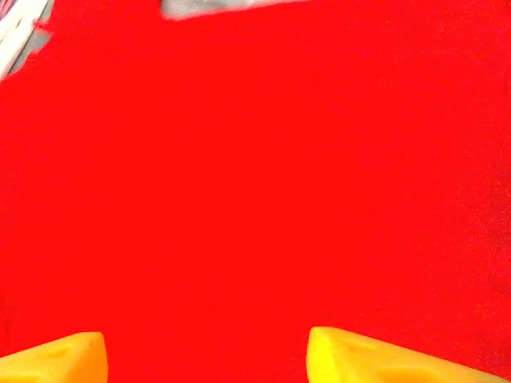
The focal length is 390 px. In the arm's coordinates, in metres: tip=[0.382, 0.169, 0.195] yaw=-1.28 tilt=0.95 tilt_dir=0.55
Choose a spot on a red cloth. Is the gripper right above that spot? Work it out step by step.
Red cloth: pixel (198, 190)
Where the gripper would land: (303, 373)
Offset right in the image ≈ -0.066 m
Offset up in the image ≈ 0.140 m
Image right, in the arm's axes = (cos(yaw), sin(yaw)) = (cos(-1.28), sin(-1.28)) = (0.287, -0.958)
Image up, in the arm's axes = (-sin(yaw), cos(yaw)) = (0.958, 0.287)
Move = offset right × image right + offset up × image up = -0.066 × (0.287, -0.958) + 0.140 × (0.958, 0.287) = (0.115, 0.103) m
New position = tip + move = (0.382, 0.169) + (0.115, 0.103) = (0.497, 0.272) m
Distance to move = √(0.115² + 0.103²) = 0.154 m
Lined up (within 0.02 m)? 0.154 ≥ 0.02, so no
